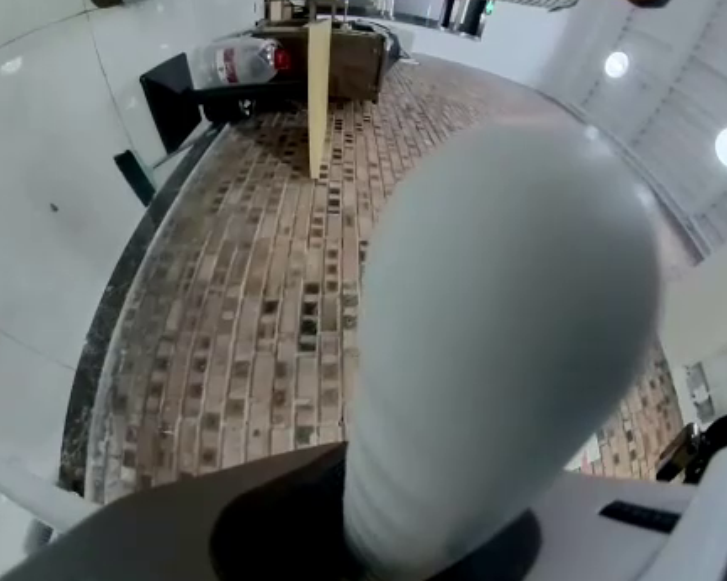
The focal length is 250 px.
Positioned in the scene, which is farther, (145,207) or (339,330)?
(145,207)

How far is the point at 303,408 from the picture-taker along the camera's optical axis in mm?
581

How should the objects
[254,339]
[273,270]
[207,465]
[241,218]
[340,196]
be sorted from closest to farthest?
[207,465]
[254,339]
[273,270]
[241,218]
[340,196]

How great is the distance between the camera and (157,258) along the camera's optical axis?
2.526 ft

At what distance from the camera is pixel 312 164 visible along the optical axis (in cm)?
103.3

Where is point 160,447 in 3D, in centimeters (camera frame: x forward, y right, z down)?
(47.1, -51.8, 38.4)

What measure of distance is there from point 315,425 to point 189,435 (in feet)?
1.073

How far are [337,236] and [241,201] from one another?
440mm

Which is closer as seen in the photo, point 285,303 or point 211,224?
point 285,303

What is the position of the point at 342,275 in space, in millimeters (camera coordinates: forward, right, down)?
(814, -68, -49)

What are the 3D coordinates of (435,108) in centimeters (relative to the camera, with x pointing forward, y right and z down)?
(184.0, 57.8, -151.3)

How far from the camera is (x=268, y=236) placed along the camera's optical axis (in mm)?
871

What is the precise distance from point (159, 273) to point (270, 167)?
0.683 m

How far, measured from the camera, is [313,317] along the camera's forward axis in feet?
2.366

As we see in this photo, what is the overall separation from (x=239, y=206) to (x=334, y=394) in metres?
0.808

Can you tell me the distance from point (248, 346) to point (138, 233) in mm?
704

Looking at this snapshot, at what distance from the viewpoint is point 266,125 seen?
53.42 inches

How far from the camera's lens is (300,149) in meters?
1.220

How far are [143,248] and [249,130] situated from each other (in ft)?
3.136

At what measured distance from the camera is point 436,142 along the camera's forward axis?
1.453m

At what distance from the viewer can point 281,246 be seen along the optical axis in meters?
0.851

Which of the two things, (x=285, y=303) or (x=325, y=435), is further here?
(x=285, y=303)

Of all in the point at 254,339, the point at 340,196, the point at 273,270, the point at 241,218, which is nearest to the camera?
the point at 254,339
